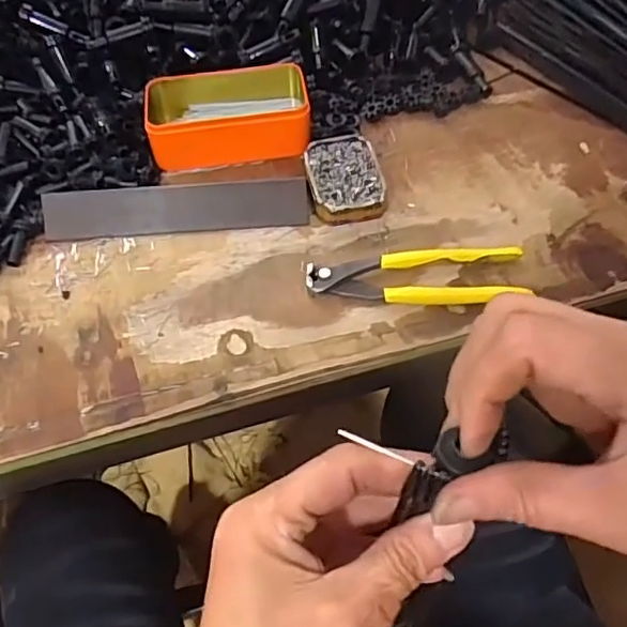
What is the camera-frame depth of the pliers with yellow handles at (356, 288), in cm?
47.2
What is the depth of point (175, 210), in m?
0.51
